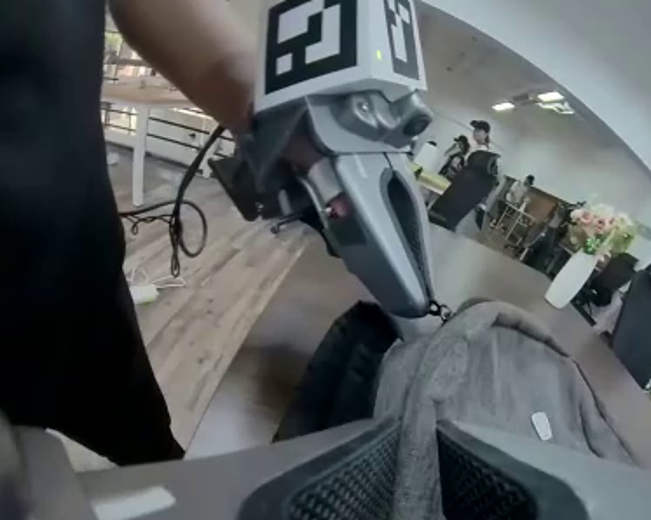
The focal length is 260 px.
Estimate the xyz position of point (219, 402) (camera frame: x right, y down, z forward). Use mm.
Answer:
(-86, 103, 190)

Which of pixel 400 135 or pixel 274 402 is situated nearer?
pixel 400 135

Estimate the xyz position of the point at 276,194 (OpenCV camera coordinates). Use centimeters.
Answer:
(-3.1, -4.1, 17.4)

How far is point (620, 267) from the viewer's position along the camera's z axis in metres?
1.985

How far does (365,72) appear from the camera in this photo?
0.098 meters

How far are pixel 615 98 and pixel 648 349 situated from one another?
2.596 meters

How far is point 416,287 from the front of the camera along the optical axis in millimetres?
146

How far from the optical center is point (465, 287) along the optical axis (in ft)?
1.504

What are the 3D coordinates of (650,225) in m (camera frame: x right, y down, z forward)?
(3.882, -0.607, 1.677)

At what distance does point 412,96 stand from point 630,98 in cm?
339.2

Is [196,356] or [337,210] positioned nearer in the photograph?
[337,210]

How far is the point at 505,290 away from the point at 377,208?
1.733 ft

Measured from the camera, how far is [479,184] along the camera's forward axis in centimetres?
144.7

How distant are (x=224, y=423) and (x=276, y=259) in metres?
1.633

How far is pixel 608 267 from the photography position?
85.34 inches

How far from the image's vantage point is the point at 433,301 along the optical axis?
0.156m

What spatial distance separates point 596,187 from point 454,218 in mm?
3615

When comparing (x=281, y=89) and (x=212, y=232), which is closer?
(x=281, y=89)

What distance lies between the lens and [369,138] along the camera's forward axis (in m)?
0.143

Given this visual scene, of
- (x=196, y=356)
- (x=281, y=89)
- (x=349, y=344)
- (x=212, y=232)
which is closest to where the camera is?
(x=281, y=89)

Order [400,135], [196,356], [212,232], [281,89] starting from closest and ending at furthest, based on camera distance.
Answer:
1. [281,89]
2. [400,135]
3. [196,356]
4. [212,232]

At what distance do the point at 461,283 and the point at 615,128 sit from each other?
299.4 centimetres

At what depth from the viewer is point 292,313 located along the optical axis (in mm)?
293
